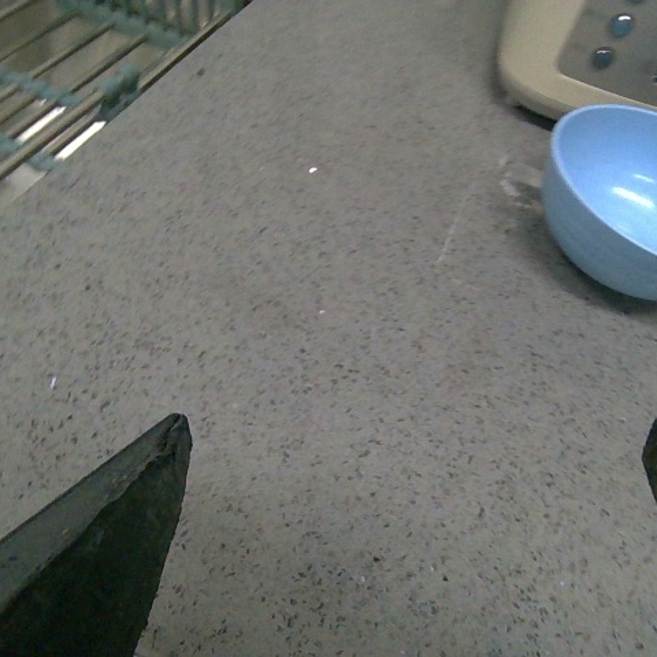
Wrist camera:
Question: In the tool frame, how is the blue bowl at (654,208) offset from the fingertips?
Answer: right by 7.1 inches; down by 1.5 inches; forward by 10.5 inches

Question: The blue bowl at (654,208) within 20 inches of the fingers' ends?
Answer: yep

